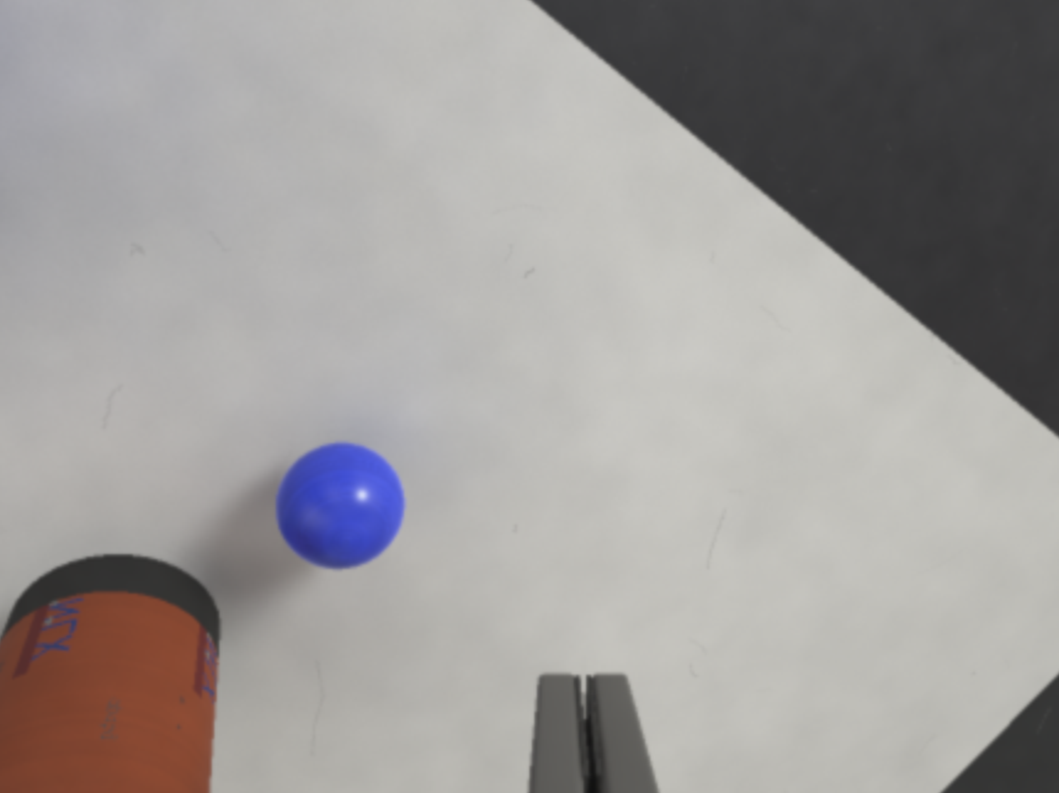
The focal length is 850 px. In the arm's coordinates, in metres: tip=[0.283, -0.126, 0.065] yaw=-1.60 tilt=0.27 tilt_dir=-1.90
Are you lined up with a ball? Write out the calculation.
Ball: pixel (341, 506)
Where the gripper would land: (459, 431)
Error right in the picture ≈ -0.032 m
Error up in the picture ≈ 0.001 m
Picture right, in the arm's axes = (cos(yaw), sin(yaw)) = (cos(-1.60), sin(-1.60)) = (-0.029, -1.000)
Picture up, in the arm's axes = (-sin(yaw), cos(yaw)) = (1.000, -0.029)
Move = error right × picture right + error up × picture up = -0.032 × (-0.029, -1.000) + 0.001 × (1.000, -0.029) = (0.002, 0.032) m
Goal = tip + move = (0.283, -0.126) + (0.002, 0.032) = (0.285, -0.094) m
Length of the move = √(0.002² + 0.032²) = 0.032 m
Lined up (within 0.02 m)? 0.032 ≥ 0.02, so no
